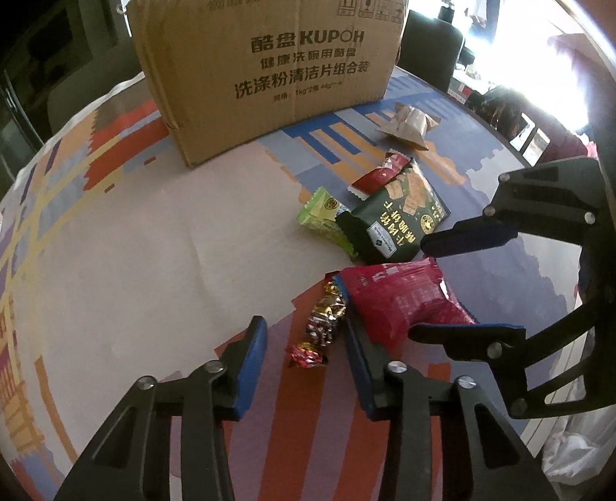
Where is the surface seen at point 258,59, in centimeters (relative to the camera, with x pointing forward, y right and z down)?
(12.5, -3.4, -13.3)

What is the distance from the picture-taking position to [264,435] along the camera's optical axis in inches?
3.89

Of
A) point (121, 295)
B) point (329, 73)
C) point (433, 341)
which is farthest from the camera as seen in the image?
point (329, 73)

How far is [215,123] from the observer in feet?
0.498

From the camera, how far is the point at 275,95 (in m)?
0.162

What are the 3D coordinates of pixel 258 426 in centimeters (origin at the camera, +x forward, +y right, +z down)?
(10.1, -2.7, 9.4)

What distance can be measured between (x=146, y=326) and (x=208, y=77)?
0.166 meters

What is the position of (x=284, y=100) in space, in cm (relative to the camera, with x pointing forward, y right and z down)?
(17.1, -1.9, -12.6)

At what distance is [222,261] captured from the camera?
14.3 centimetres

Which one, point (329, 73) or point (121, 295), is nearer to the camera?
point (121, 295)

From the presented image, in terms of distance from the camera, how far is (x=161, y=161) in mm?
183

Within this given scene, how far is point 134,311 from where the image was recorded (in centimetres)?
12.4

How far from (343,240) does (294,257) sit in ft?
0.105

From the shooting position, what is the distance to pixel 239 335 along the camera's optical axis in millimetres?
124

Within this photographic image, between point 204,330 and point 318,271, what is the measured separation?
0.076 m

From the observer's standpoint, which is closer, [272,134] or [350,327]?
[350,327]

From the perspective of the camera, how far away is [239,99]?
147 millimetres

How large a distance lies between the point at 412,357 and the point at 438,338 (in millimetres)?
33

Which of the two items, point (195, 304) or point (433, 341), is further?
point (195, 304)

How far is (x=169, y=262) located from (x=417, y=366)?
170mm

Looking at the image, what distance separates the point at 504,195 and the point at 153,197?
245 mm

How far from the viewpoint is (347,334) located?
10.5 centimetres

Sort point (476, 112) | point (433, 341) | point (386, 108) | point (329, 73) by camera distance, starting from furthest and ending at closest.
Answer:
point (476, 112), point (386, 108), point (329, 73), point (433, 341)
